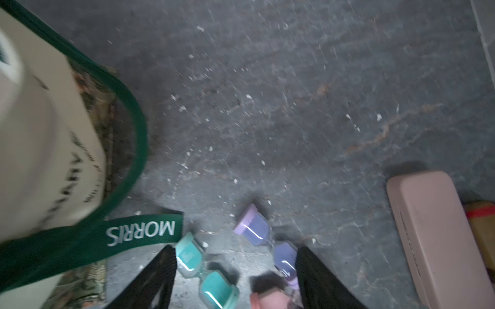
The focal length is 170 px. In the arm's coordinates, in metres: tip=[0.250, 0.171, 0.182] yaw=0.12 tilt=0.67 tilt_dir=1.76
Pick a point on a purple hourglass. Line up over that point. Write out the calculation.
Purple hourglass: pixel (254, 231)
Where the gripper would land: (246, 219)
Offset right in the image ~ 0.011 m
Offset up in the image ~ -0.014 m
Image right, in the arm's axes = (cos(yaw), sin(yaw)) = (cos(0.12), sin(0.12)) = (0.993, 0.120)
Image up, in the arm's axes = (-sin(yaw), cos(yaw)) = (-0.120, 0.993)
Move = offset right * image right + offset up * image up = 0.011 * (0.993, 0.120) + (-0.014) * (-0.120, 0.993) = (0.013, -0.013) m
Goal = tip + move = (0.250, 0.171) + (0.013, -0.013) = (0.263, 0.158) m
Length of the move = sqrt(0.013**2 + (-0.013)**2) = 0.018 m
Lined up already (within 0.02 m)? 0.018 < 0.02, so yes
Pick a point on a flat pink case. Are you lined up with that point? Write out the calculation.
Flat pink case: pixel (434, 235)
Where the gripper would land: (246, 219)
Offset right in the image ~ 0.237 m
Offset up in the image ~ -0.015 m
Image right, in the arm's axes = (cos(yaw), sin(yaw)) = (cos(0.12), sin(0.12)) = (0.993, 0.120)
Image up, in the arm's axes = (-sin(yaw), cos(yaw)) = (-0.120, 0.993)
Move = offset right * image right + offset up * image up = 0.237 * (0.993, 0.120) + (-0.015) * (-0.120, 0.993) = (0.237, 0.014) m
Goal = tip + move = (0.250, 0.171) + (0.237, 0.014) = (0.487, 0.185) m
Length of the move = sqrt(0.237**2 + 0.014**2) = 0.237 m
Lined up (within 0.02 m)? 0.237 >= 0.02, so no
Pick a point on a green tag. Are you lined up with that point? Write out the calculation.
Green tag: pixel (142, 231)
Where the gripper would land: (246, 219)
Offset right in the image ~ -0.137 m
Offset up in the image ~ -0.017 m
Image right, in the arm's axes = (cos(yaw), sin(yaw)) = (cos(0.12), sin(0.12)) = (0.993, 0.120)
Image up, in the arm's axes = (-sin(yaw), cos(yaw)) = (-0.120, 0.993)
Move = offset right * image right + offset up * image up = -0.137 * (0.993, 0.120) + (-0.017) * (-0.120, 0.993) = (-0.134, -0.033) m
Goal = tip + move = (0.250, 0.171) + (-0.134, -0.033) = (0.116, 0.138) m
Length of the move = sqrt((-0.134)**2 + (-0.033)**2) = 0.138 m
Lined up (within 0.02 m)? 0.138 >= 0.02, so no
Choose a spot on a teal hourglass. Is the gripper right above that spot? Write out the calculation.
Teal hourglass: pixel (205, 275)
Where the gripper would land: (246, 219)
Offset right in the image ~ -0.059 m
Offset up in the image ~ -0.078 m
Image right, in the arm's axes = (cos(yaw), sin(yaw)) = (cos(0.12), sin(0.12)) = (0.993, 0.120)
Image up, in the arm's axes = (-sin(yaw), cos(yaw)) = (-0.120, 0.993)
Move = offset right * image right + offset up * image up = -0.059 * (0.993, 0.120) + (-0.078) * (-0.120, 0.993) = (-0.049, -0.085) m
Goal = tip + move = (0.250, 0.171) + (-0.049, -0.085) = (0.201, 0.086) m
Length of the move = sqrt((-0.049)**2 + (-0.085)**2) = 0.098 m
Lined up (within 0.02 m)? 0.098 >= 0.02, so no
